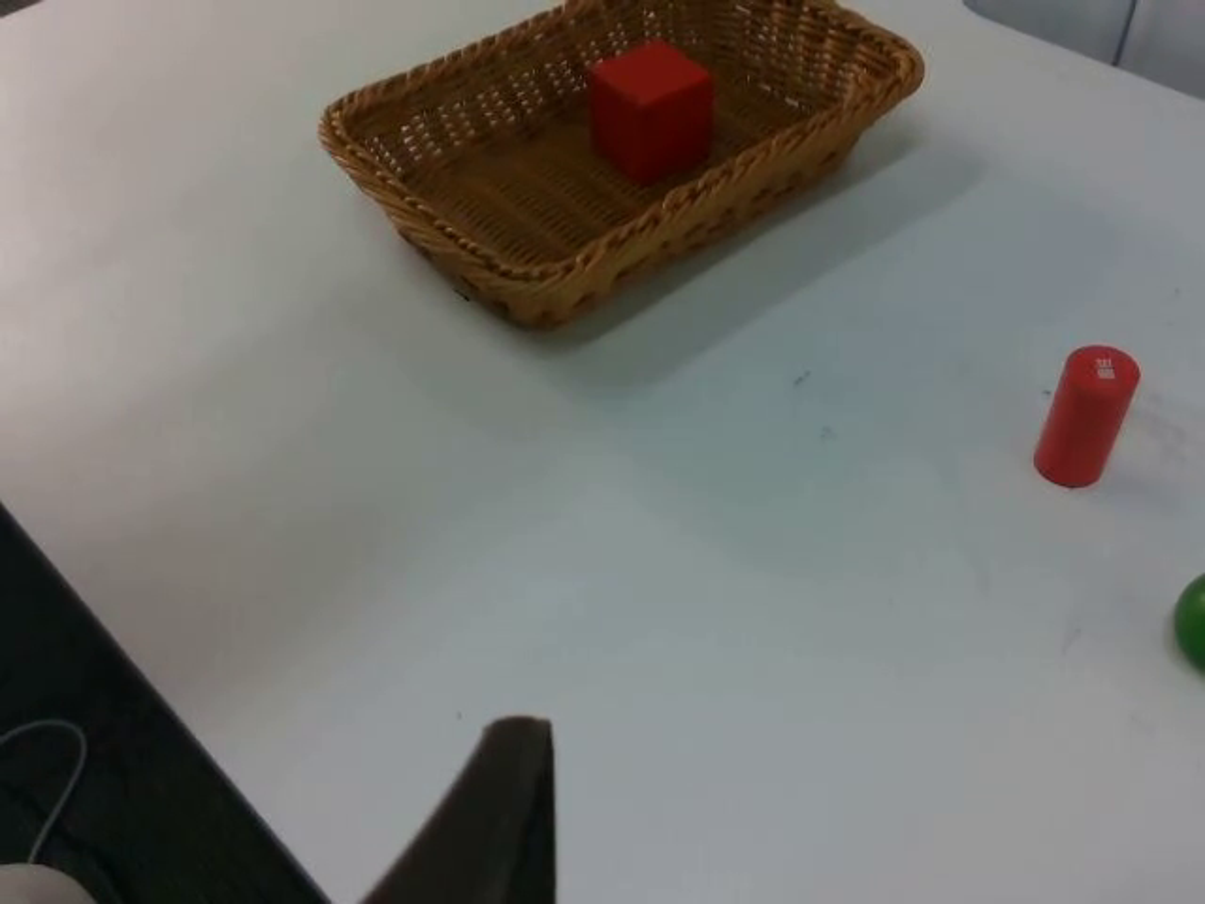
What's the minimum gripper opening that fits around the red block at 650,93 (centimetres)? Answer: About 6.6cm
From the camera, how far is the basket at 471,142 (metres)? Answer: About 0.655m
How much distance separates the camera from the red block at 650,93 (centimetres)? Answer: About 60.2cm
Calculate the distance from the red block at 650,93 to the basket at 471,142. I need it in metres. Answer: About 0.113m
